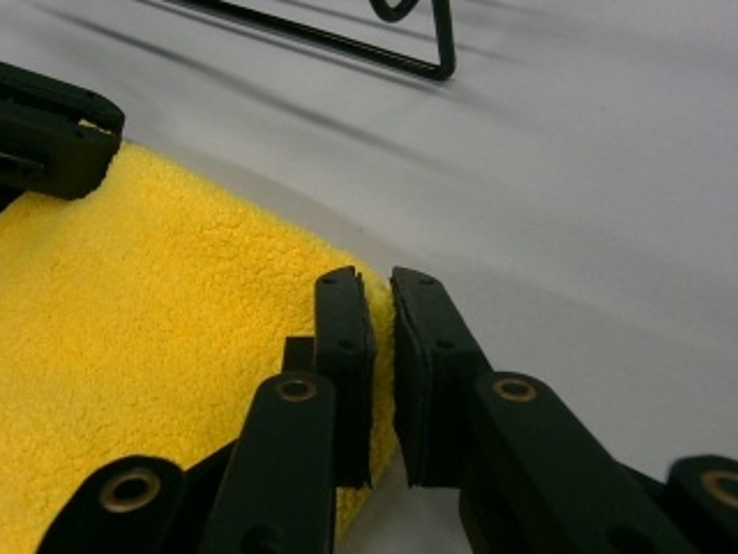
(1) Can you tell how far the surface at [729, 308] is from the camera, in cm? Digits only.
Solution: 10.8
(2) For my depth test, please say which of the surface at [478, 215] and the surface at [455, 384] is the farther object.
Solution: surface at [478, 215]
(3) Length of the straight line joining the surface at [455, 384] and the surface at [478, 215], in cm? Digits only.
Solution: 6.4
